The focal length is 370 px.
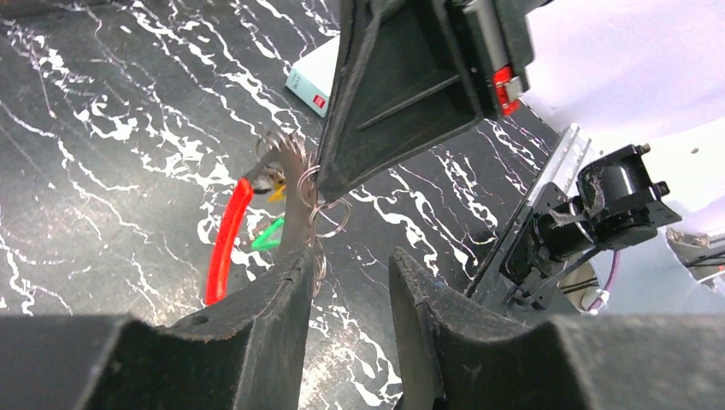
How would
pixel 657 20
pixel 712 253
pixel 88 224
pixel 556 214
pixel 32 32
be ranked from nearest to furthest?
pixel 88 224 < pixel 32 32 < pixel 556 214 < pixel 657 20 < pixel 712 253

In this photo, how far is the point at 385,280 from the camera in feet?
1.134

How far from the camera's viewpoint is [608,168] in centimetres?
37.4

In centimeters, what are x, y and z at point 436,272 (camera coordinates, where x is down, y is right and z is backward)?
(6.5, 8.2, -37.6)

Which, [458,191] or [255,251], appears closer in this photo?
[255,251]

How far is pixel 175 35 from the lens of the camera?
367 millimetres

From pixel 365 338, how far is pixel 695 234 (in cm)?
65.8

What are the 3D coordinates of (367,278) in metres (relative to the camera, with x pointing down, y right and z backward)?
(0.063, 0.010, -0.338)

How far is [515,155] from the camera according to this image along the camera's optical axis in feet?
1.753

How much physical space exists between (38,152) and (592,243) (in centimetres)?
51.8

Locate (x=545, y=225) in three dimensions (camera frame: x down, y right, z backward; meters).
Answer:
(0.020, 0.229, -0.442)

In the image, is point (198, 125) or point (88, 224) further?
point (198, 125)

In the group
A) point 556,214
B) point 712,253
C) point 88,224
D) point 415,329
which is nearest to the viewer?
point 415,329

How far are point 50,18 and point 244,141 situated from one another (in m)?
0.192

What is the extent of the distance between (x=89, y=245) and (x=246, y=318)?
0.793 ft

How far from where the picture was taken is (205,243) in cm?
28.9

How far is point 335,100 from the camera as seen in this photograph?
164 mm

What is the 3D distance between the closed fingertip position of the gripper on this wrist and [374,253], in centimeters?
20.7

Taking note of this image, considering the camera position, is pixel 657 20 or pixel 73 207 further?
pixel 657 20

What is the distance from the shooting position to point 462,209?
43.5cm

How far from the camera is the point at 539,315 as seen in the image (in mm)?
413

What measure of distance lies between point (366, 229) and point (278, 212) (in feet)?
0.286

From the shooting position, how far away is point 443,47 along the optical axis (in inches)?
5.81

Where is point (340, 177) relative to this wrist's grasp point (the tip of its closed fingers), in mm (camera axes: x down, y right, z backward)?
(-32, -5, -21)

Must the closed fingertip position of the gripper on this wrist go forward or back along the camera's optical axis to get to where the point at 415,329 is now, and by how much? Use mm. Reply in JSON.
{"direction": "back", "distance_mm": 67}

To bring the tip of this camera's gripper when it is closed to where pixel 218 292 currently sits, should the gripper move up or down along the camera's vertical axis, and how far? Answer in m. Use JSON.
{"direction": "down", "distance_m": 0.035}

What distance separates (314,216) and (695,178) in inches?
13.76
